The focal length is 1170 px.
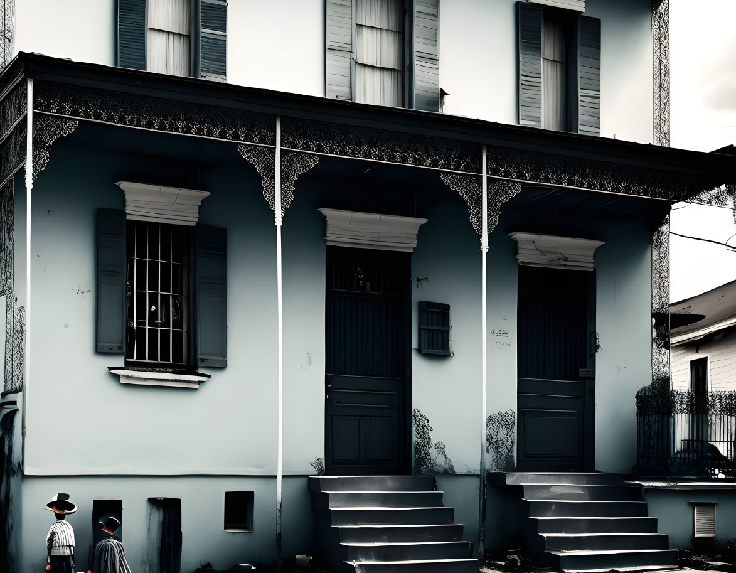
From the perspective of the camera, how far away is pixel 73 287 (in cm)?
1313

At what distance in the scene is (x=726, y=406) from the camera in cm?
1603

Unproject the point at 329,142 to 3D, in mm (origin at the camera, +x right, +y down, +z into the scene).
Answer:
(-444, -1676, 13561)

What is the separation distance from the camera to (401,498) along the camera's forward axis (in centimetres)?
1427

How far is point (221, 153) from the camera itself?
13847mm

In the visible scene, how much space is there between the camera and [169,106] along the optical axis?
1259 centimetres

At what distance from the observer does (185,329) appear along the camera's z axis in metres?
14.0

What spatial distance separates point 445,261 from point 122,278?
4.57 meters

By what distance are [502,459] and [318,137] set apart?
520 cm

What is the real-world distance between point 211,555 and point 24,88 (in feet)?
18.4

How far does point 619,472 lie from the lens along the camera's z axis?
653 inches

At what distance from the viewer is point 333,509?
45.0 ft

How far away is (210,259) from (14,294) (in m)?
2.39

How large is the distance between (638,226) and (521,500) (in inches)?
188

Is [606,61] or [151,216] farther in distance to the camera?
[606,61]

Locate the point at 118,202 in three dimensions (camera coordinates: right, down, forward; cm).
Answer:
(-290, -98, 1354)

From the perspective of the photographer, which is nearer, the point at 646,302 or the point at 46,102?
the point at 46,102

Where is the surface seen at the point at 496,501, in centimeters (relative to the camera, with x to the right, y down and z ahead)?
(164, 276, 1522)

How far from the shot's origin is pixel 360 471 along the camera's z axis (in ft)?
49.4

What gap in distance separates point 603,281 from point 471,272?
223 cm

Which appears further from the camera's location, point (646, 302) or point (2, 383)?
point (646, 302)
